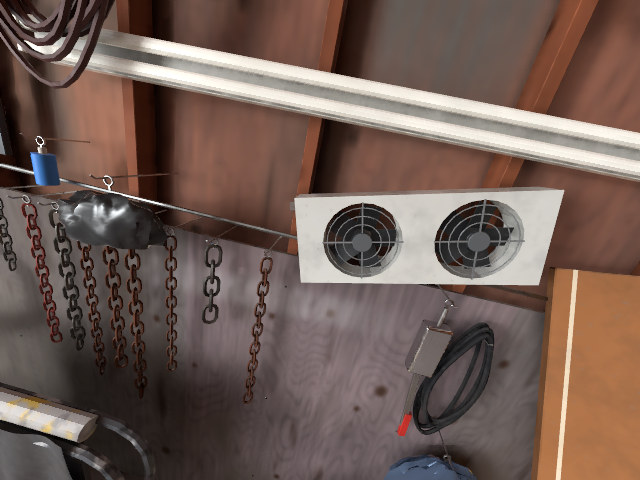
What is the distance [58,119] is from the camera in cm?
89.1

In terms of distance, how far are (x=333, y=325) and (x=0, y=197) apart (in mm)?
1375

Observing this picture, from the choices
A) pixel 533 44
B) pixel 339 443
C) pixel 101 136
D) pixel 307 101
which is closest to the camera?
pixel 307 101

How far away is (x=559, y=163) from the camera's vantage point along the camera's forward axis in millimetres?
645

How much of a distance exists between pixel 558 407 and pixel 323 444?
959mm

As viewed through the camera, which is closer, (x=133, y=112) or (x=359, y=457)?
(x=133, y=112)

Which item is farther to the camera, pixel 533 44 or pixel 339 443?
pixel 339 443

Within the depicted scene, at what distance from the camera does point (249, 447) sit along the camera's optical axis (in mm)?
1208

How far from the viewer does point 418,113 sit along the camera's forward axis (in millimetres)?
642

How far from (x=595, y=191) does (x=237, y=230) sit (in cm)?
126.4

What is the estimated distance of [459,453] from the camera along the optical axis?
1063 mm

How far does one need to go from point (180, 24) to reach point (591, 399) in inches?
67.10

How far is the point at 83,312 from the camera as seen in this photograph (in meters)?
1.04

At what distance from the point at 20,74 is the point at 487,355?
76.47 inches

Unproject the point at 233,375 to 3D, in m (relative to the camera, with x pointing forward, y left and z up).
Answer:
(1.062, 0.392, -0.614)

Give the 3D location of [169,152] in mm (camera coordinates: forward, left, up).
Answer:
(885, 568, 330)

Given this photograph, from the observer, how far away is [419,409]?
38.08 inches

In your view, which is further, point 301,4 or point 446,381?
point 446,381

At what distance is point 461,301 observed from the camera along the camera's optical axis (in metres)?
0.83

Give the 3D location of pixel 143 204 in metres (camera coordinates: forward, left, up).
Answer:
(0.655, 0.493, 0.099)

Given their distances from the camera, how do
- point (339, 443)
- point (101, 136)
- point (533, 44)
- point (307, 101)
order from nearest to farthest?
point (307, 101), point (533, 44), point (101, 136), point (339, 443)

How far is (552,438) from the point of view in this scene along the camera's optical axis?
28.71 inches

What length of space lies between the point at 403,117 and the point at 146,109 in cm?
84.7
